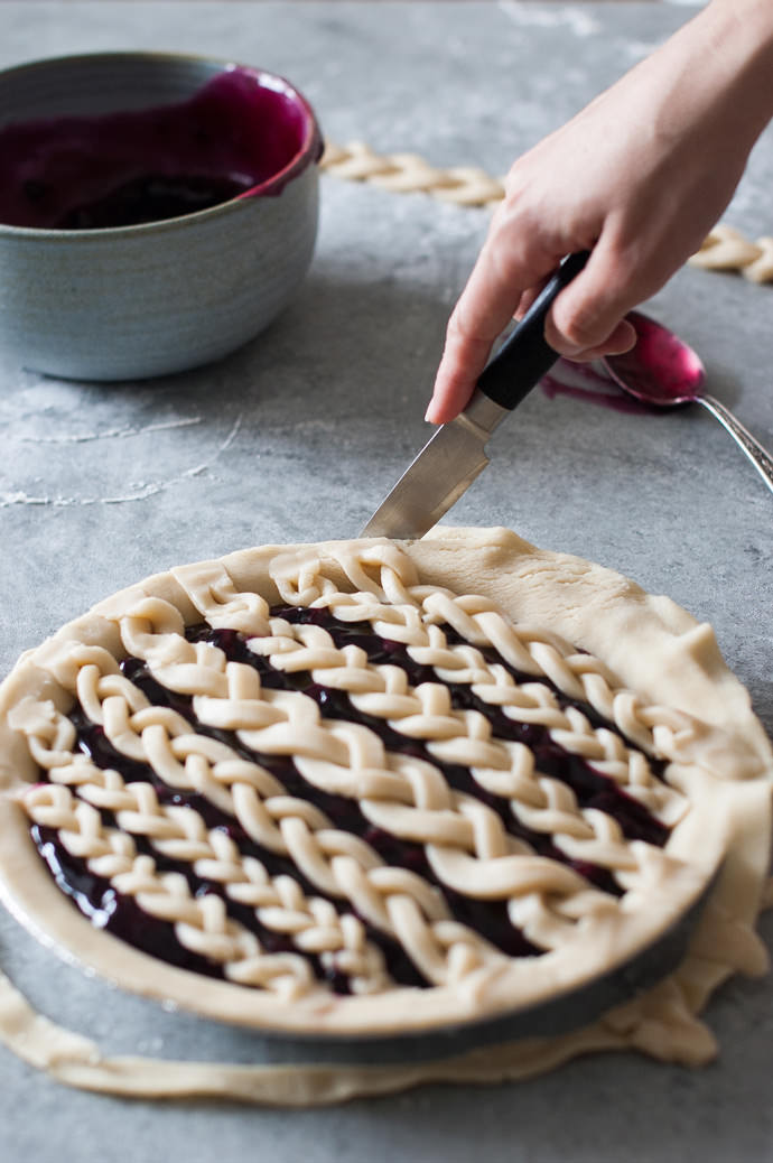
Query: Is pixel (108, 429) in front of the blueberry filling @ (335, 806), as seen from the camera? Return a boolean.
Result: false
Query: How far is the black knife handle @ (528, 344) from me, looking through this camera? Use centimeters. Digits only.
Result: 65.1
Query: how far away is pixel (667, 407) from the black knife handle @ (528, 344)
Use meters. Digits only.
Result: 0.206
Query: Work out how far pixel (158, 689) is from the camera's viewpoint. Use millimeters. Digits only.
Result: 640
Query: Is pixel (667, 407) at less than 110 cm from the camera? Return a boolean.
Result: true
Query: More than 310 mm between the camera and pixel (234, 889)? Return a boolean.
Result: true
